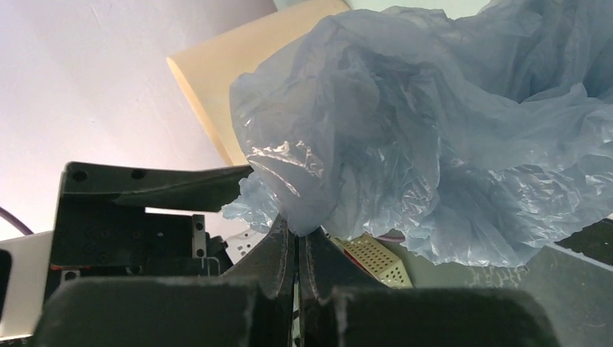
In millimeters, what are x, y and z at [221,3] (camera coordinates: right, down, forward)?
(-188, -374, 750)

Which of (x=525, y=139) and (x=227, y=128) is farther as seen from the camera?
(x=227, y=128)

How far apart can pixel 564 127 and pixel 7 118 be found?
85.2 cm

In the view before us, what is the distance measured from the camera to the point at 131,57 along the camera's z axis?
2.313ft

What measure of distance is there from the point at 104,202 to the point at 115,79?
59.8cm

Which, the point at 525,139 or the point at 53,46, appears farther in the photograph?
the point at 53,46

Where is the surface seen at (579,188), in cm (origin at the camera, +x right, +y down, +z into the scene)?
(10.0, 0.6, 12.6)

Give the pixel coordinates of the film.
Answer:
(438, 126)

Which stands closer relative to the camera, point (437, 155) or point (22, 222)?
point (437, 155)

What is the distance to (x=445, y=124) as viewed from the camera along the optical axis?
12.2cm

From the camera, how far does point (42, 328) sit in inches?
1.17

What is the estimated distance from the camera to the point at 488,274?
56.8 centimetres

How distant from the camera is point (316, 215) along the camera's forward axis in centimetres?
10.8

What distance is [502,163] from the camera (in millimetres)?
125

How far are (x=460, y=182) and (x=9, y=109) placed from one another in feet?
2.69

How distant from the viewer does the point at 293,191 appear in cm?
10.8

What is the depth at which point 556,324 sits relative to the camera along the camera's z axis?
1.591ft

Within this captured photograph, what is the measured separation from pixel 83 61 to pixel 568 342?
0.95m
